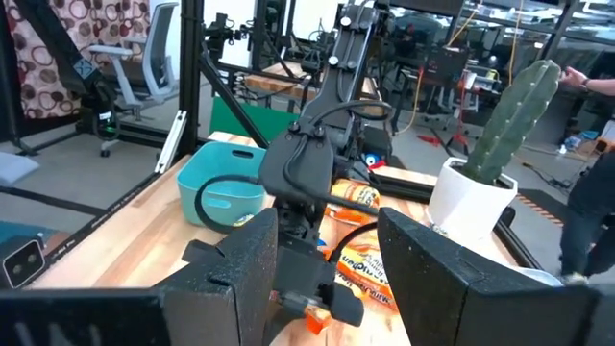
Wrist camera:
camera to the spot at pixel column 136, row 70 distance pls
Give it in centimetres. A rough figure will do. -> 252 cm
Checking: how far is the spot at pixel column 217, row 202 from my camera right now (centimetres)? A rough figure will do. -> 50 cm
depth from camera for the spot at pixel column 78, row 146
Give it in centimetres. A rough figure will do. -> 257 cm
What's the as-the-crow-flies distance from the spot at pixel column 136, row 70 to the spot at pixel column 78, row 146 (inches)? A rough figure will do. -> 31 in
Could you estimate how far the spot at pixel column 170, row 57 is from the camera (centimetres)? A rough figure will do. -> 260 cm
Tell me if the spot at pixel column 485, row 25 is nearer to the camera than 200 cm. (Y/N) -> N
